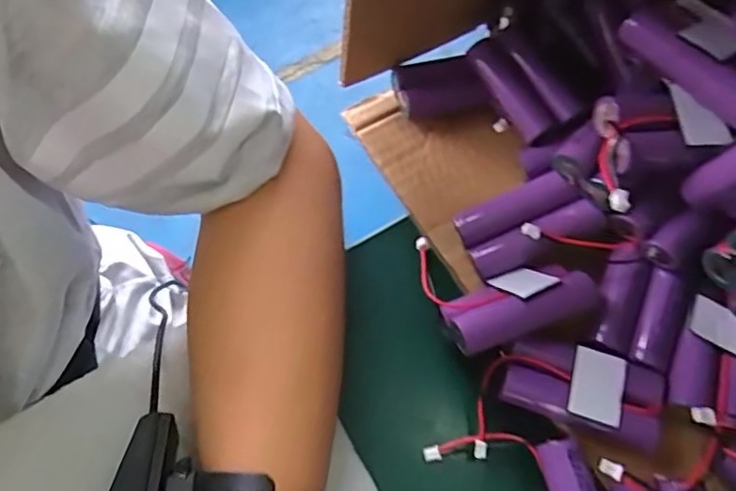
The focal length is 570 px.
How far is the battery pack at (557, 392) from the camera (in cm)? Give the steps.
Edge pixels: (506, 369), (659, 420)
Real span ≈ 7.5 cm
Apparent span = √((659 - 506)² + (420 - 369)²) = 161 px
Depth = focal length · real span / apparent span = 570 · 7.5 / 161 = 26.6 cm
